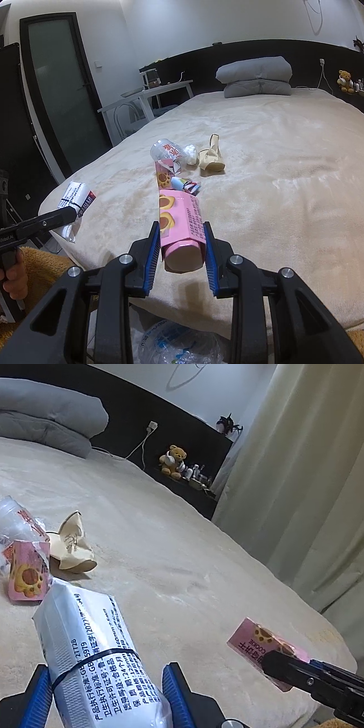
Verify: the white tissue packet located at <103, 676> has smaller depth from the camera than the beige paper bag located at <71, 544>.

Yep.

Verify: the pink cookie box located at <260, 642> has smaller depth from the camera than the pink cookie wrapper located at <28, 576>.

Yep.

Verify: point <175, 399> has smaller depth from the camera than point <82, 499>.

Nope.

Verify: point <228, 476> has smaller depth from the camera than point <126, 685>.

Nope.

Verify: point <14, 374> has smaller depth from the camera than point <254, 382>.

Yep.

